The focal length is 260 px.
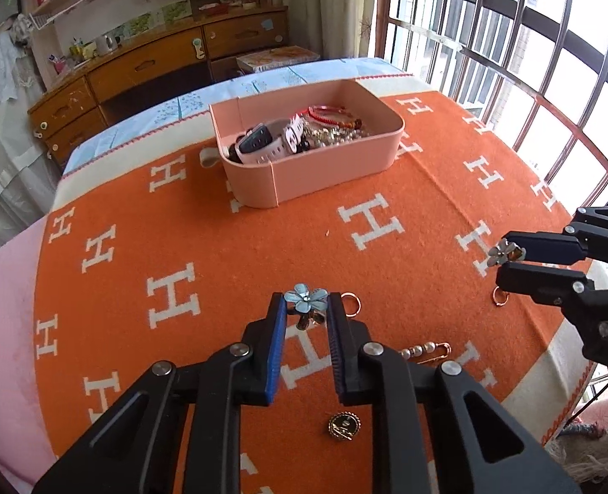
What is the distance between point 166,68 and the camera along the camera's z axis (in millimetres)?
720

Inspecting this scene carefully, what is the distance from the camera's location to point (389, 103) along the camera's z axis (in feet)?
1.05

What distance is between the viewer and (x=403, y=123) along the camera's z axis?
0.21 metres

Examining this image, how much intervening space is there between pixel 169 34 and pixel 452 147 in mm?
1011

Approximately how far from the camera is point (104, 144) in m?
0.31

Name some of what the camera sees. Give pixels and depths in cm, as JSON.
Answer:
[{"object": "blue flower charm", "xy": [304, 298], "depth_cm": 12.2}, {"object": "pearl pin", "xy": [425, 350], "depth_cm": 15.3}, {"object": "cloth", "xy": [188, 226], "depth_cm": 21.5}, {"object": "round gold brooch", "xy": [343, 426], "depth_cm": 13.2}, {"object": "pink box", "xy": [314, 175], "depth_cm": 21.2}]

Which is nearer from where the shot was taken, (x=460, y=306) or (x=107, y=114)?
(x=460, y=306)

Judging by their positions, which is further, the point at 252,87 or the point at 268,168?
the point at 252,87

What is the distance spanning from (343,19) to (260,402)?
791 millimetres

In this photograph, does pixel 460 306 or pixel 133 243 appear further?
pixel 133 243

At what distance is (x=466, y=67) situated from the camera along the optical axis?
463mm

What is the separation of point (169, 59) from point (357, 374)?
3.652 feet

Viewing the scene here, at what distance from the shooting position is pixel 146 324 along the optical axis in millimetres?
169

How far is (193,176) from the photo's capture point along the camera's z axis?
0.814 feet

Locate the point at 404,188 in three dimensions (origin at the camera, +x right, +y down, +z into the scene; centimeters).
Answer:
(9.7, -5.6, 23.1)

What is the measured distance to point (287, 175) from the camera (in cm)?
19.9

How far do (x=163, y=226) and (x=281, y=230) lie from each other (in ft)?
0.37

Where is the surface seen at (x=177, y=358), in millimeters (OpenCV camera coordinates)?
(-90, 81, 157)
